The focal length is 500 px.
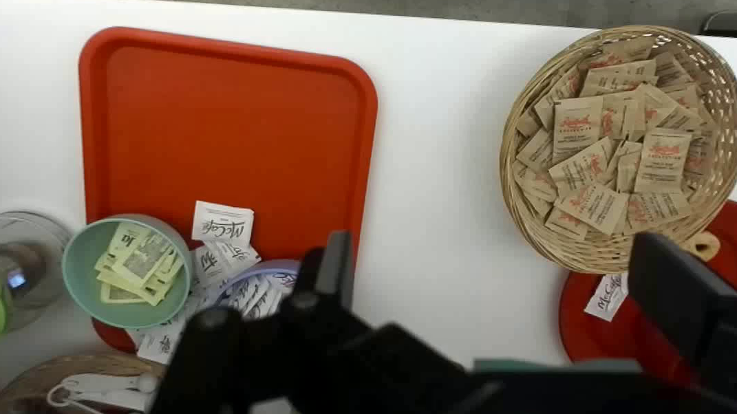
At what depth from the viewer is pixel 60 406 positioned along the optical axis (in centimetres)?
56.4

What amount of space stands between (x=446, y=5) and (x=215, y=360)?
137.6cm

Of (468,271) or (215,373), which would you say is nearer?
(215,373)

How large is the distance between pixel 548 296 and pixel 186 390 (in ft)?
1.763

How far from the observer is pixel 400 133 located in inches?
20.04

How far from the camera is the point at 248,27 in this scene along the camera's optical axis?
18.85 inches

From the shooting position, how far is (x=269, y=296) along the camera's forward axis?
0.542 meters

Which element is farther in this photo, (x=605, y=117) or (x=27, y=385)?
(x=27, y=385)

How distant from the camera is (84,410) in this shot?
582 mm

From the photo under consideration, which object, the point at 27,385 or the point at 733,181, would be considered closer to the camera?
the point at 733,181

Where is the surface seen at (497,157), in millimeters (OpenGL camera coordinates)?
(133, 52, -515)

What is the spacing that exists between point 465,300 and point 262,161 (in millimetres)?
272

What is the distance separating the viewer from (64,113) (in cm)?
51.2

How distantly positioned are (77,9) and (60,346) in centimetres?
37.4

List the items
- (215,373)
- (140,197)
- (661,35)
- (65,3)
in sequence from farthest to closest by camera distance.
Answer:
(140,197), (65,3), (661,35), (215,373)

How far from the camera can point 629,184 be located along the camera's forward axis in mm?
486

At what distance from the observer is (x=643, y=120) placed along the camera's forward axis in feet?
1.519

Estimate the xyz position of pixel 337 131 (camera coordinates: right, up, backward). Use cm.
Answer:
(-3.1, 7.6, -50.8)

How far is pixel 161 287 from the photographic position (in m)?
0.534

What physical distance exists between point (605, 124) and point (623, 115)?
17mm

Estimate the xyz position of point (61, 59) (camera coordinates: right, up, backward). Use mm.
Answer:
(-291, 141, -495)

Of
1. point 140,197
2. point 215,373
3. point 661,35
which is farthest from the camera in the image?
point 140,197

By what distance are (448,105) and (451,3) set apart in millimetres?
950
